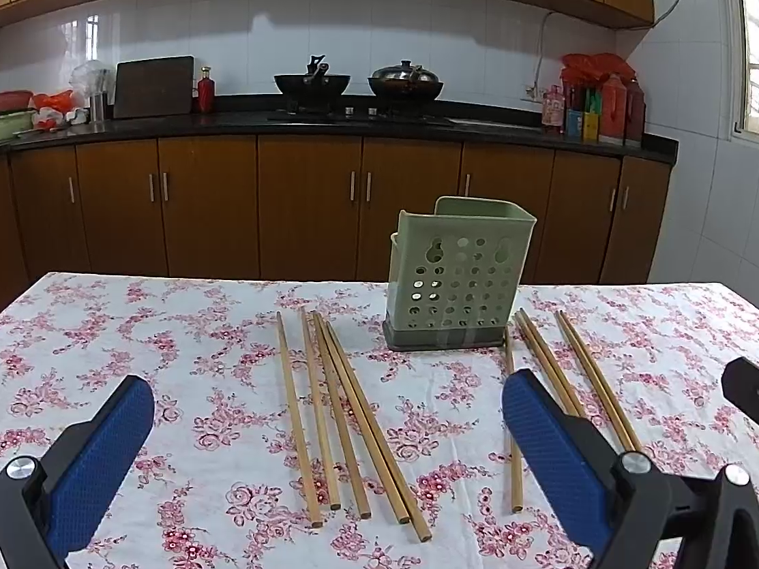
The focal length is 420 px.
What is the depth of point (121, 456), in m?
0.09
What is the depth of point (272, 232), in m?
1.61
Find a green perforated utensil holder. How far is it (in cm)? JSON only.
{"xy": [457, 277], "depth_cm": 38.9}
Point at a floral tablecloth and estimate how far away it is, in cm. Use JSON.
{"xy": [221, 563], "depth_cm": 19.2}
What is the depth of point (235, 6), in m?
1.79
